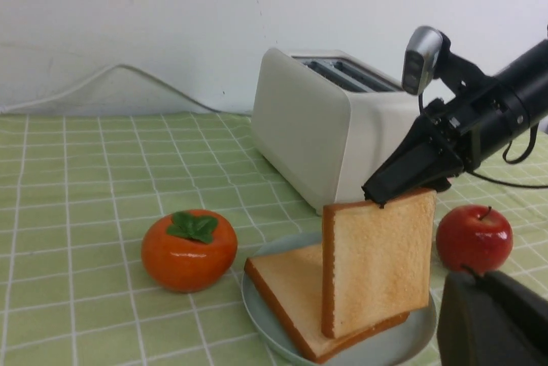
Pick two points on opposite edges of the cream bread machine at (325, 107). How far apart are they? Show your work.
Physical span ≈ 18.4 cm
Edge pixels: (281, 173), (358, 60)
Span in the image = √((358 − 281)² + (173 − 60)²) = 137 px
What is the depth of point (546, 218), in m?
0.71
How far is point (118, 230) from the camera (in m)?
0.49
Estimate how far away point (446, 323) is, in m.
0.11
